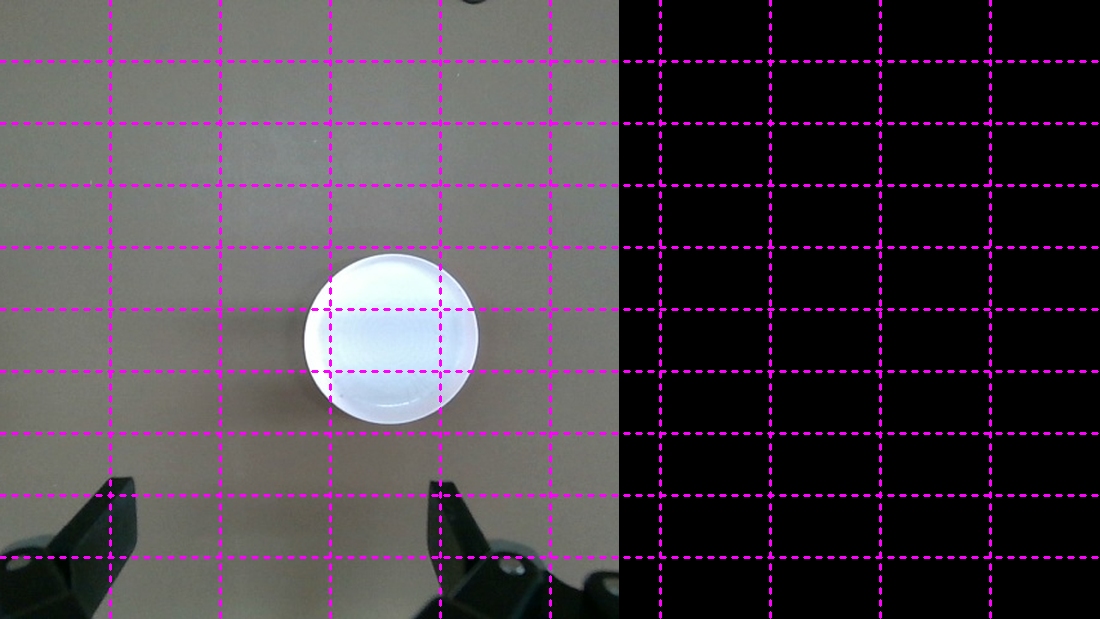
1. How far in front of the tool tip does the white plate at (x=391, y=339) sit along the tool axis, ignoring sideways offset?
The approach-axis offset between the TCP and the white plate at (x=391, y=339) is 15.1 inches.
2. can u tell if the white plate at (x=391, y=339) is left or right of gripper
In the photo, the white plate at (x=391, y=339) is found to the right of the gripper.
